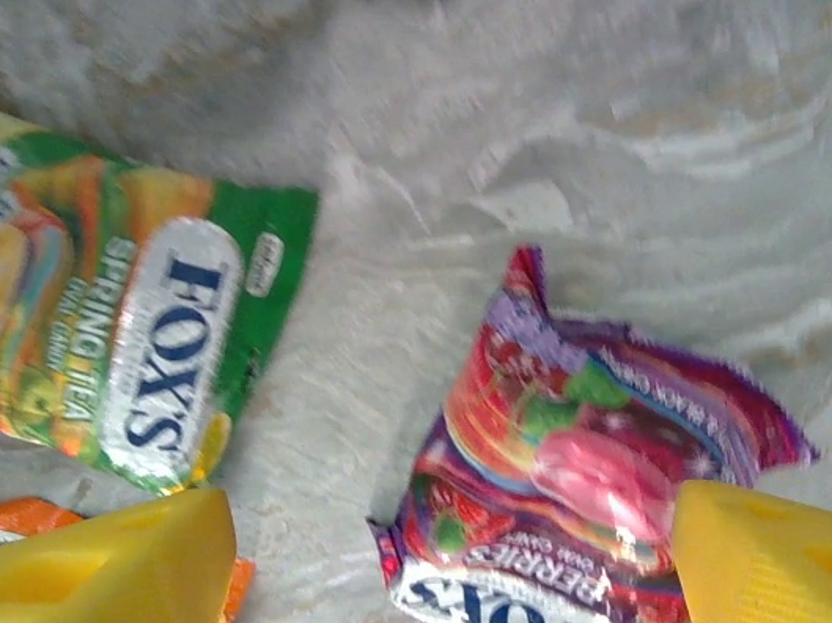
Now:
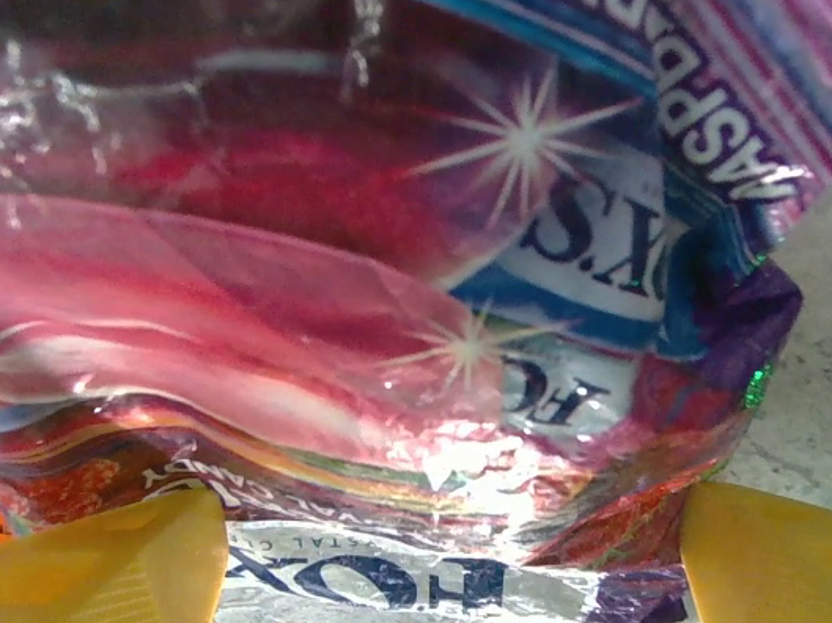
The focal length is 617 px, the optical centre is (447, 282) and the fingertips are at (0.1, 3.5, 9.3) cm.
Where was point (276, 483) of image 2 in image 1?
[569, 545]
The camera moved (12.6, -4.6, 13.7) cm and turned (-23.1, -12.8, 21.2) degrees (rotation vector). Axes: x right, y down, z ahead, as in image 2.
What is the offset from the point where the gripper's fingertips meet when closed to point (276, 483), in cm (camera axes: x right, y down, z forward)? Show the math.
Match in image 1: (569, 545)
Lens distortion: small
Without the rotation = (569, 545) rotated by (23.1, 12.8, -21.2) degrees = (751, 209)
Disparity in x = 751 − 276 = 475 px
Pixels from centre = 751 − 447 = 304 px
Depth = (focal length × move right − pixels from centre × move ahead) ÷ disparity = (617 × 12.6 − 304 × 13.7) ÷ 475 = (7774.2 − 4164.8) ÷ 475 = 3609.4 ÷ 475 = 7.6 cm
Right of the camera = (x − centre x) × depth ÷ focal length = (276 − 447) × 7.6 ÷ 617 = -2.1 cm
Down from the camera = (y − centre y) × depth ÷ focal length = (483 − 282) × 7.6 ÷ 617 = 2.5 cm
From the fingertips = (right, down, depth) − fingertips = (-2.1, 2.5, 7.6) − (0.1, 3.5, 9.3) = (-2.2, -1.0, -1.7) cm
Between the fingers? maybe
